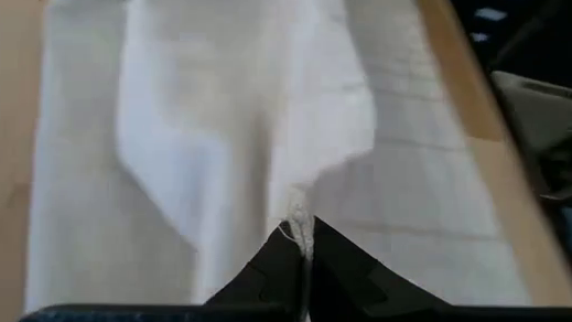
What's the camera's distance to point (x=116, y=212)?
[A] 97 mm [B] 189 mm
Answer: B
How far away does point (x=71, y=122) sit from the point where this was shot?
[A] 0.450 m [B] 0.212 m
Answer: B
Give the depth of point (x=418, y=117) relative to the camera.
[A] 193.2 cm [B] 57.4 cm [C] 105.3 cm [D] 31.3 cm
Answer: D
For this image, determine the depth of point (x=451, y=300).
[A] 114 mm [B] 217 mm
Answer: B
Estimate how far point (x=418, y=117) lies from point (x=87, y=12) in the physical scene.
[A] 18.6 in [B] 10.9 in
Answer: B
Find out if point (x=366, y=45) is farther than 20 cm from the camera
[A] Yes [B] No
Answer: A
